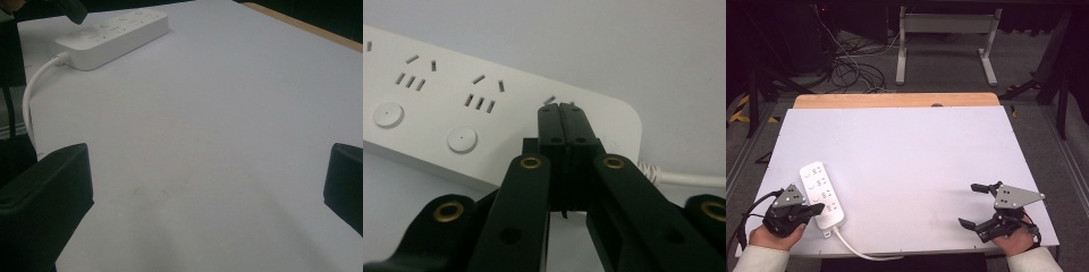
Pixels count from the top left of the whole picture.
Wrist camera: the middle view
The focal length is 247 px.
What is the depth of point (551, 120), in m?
0.095
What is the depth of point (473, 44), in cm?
19.0
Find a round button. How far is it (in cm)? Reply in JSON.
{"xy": [388, 115], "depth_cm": 12.9}
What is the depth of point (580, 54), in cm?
19.0
